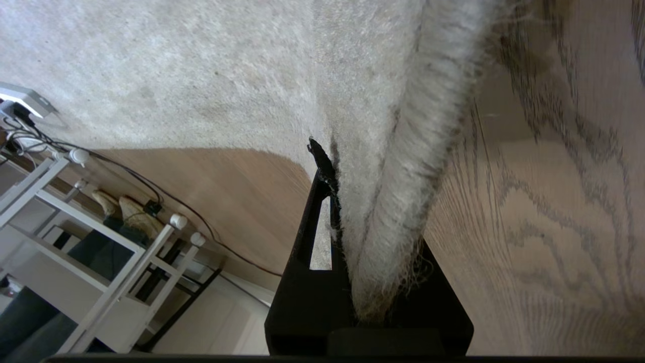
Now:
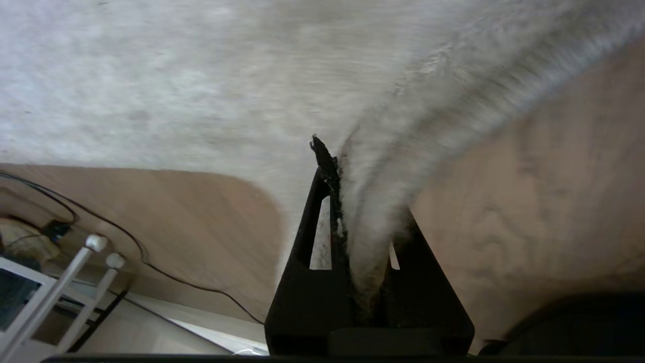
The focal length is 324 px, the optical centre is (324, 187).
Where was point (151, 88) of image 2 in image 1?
[139, 62]
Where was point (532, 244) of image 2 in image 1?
[594, 240]
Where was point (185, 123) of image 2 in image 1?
[177, 96]
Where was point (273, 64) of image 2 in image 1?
[205, 13]
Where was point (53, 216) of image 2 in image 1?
[149, 197]
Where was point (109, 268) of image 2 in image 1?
[192, 245]
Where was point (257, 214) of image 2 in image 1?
[271, 192]
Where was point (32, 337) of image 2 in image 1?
[131, 295]
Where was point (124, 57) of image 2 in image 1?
[108, 33]
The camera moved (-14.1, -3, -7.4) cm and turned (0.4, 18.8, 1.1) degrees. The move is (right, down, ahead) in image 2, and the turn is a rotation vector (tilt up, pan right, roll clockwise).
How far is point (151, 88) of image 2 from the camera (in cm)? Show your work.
Same point in image 1: (139, 62)
Lens distortion: small
With the camera's turn undone = (139, 62) rotated by (-0.4, -18.8, -1.1) degrees = (-45, 32)
Disparity in x = -45 − 151 = -196 px
Pixels from centre = -45 − 324 = -369 px
Depth = (focal length × move right − pixels from centre × move ahead) / disparity = (324 × (-14.1) − (-369) × (-7.4)) / (-196) = (-4568.4 − 2730.6) / (-196) = -7299 / (-196) = 37.2 cm
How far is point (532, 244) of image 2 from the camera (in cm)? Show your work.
Same point in image 1: (594, 240)
Lens distortion: small
With the camera's turn undone = (594, 240) rotated by (-0.4, -18.8, -1.1) degrees = (449, 229)
Disparity in x = 449 − 532 = -83 px
Pixels from centre = 449 − 324 = 125 px
Depth = (focal length × move right − pixels from centre × move ahead) / disparity = (324 × (-14.1) − 125 × (-7.4)) / (-83) = (-4568.4 − (-925)) / (-83) = -3643.4 / (-83) = 43.9 cm
